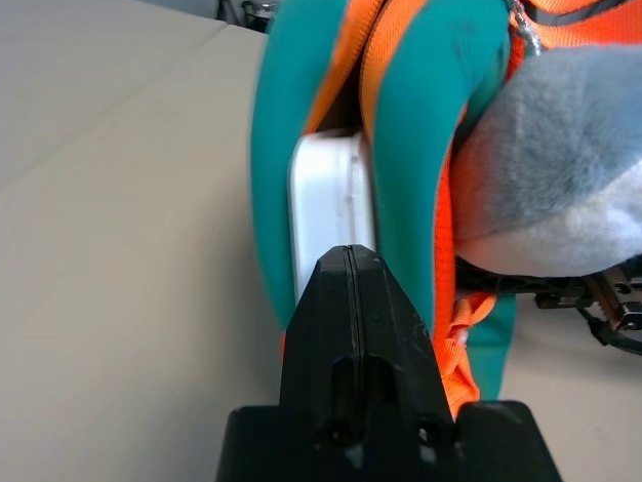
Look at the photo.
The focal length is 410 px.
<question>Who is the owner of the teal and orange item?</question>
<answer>The photo does not show who owns it.</answer>
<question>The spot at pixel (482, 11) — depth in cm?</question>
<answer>12.6 cm</answer>
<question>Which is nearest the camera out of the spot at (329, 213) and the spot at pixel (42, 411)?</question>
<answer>The spot at (329, 213)</answer>
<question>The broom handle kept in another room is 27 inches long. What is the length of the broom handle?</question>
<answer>27 inches</answer>
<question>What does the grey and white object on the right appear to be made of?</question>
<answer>Soft plush fabric</answer>
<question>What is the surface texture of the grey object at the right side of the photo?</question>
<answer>Its surface appears fuzzy, with a short, soft pile.</answer>
